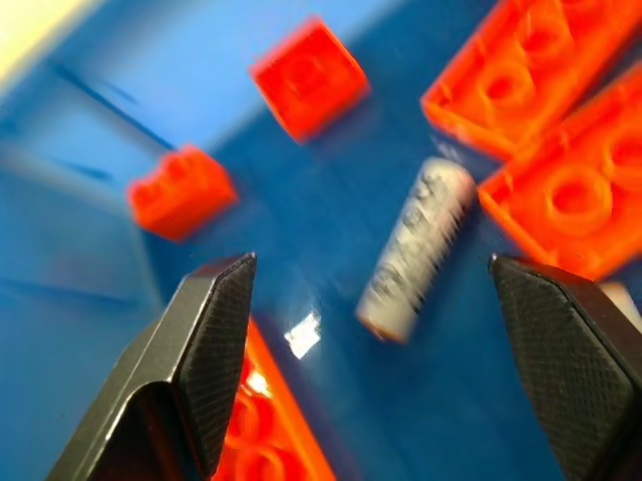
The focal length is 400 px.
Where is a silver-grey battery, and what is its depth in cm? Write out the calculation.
Position in the image: (416, 250)
Edge pixels: (376, 334), (456, 164)
Span in the image = sqrt((456 - 376)^2 + (334 - 164)^2) = 188 px
Actual span ≈ 5.2 cm
Distance = focal length * actual span / span in the image = 400 * 5.2 / 188 = 11.1 cm
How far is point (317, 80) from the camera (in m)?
0.137
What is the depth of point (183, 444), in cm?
6.3
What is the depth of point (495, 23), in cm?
11.3
